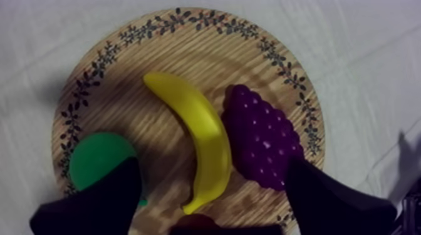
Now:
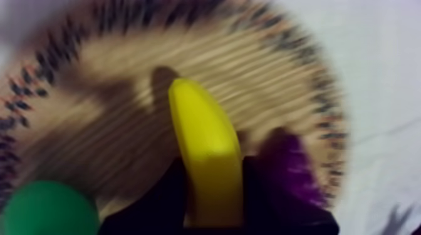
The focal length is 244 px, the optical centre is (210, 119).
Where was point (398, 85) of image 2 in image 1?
[340, 29]
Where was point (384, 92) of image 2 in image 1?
[326, 39]
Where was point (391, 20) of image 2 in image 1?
out of view
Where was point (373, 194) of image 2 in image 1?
[358, 125]
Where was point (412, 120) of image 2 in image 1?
[372, 53]
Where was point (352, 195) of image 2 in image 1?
[333, 129]
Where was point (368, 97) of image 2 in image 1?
[309, 47]
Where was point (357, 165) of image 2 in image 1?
[324, 102]
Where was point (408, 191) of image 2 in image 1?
[404, 117]
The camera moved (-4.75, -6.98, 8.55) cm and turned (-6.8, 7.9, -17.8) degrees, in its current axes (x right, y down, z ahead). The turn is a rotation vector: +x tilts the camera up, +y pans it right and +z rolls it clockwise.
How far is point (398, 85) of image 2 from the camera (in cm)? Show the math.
Same point in image 1: (340, 29)
Lens distortion: too large to triangulate
Estimated depth: about 23.6 cm
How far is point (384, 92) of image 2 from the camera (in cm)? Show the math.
Same point in image 1: (326, 39)
Lens distortion: too large to triangulate
Estimated depth: about 22.7 cm
